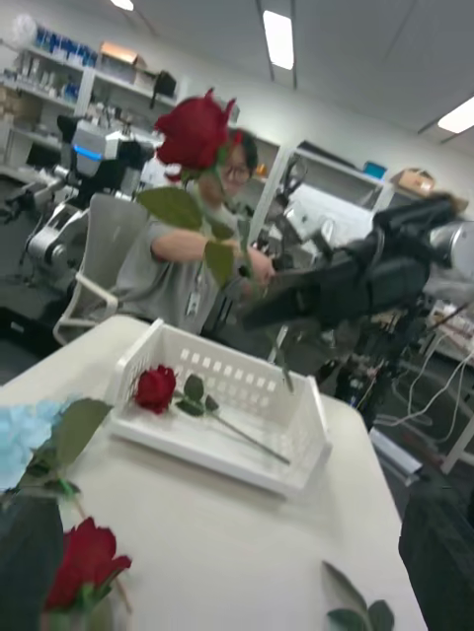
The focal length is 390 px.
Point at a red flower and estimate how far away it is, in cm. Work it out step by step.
Position in the image: (157, 390)
Opposite edges: (147, 408), (165, 366)
Span in pixels = sqrt((165 - 147)^2 + (408 - 366)^2) = 46 px
True span ≈ 8.2 cm
Distance from the camera = focal length * true span / span in pixels = 390 * 8.2 / 46 = 69.5 cm
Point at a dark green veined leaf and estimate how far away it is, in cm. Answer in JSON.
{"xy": [379, 621], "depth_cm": 48.1}
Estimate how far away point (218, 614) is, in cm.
42.1
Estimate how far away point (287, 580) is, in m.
0.493
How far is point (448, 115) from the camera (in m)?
4.119
